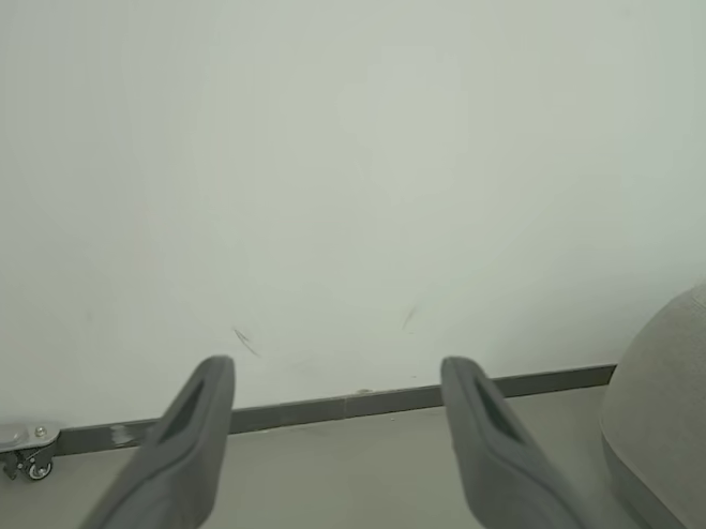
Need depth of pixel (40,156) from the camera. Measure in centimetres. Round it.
62 centimetres
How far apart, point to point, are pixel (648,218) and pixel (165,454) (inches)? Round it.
37 inches
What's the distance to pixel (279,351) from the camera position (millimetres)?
809 millimetres
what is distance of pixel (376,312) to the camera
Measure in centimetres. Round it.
82 centimetres
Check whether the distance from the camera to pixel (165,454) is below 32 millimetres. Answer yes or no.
no
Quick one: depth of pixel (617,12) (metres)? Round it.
0.71 metres
